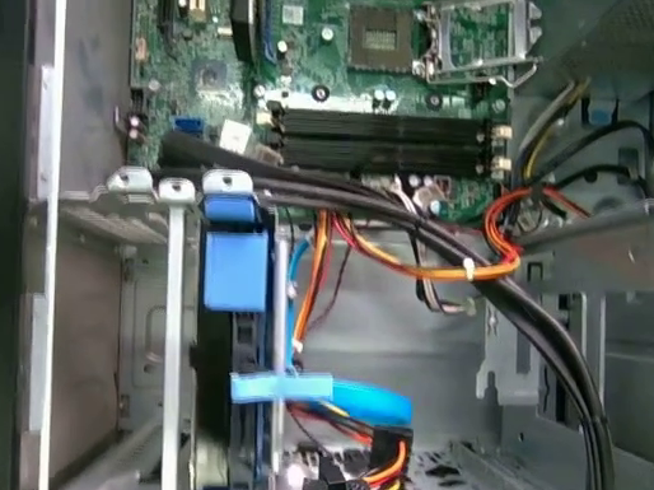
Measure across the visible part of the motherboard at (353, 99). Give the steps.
Actual size ≈ 24.3 cm
Opposite edges: (131, 86), (508, 108)
Size in pixels = √((508 − 131)² + (108 − 86)²) = 378 px
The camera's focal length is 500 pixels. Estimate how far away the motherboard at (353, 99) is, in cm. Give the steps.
Distance from the camera = focal length × actual size ÷ size in pixels = 500 × 24.3 ÷ 378 = 32.1 cm
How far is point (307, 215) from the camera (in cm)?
32.0
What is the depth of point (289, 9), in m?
0.322
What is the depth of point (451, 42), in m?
0.328
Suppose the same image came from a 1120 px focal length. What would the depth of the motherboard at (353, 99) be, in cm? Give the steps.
Distance from the camera = focal length × actual size ÷ size in pixels = 1120 × 24.3 ÷ 378 = 72.0 cm
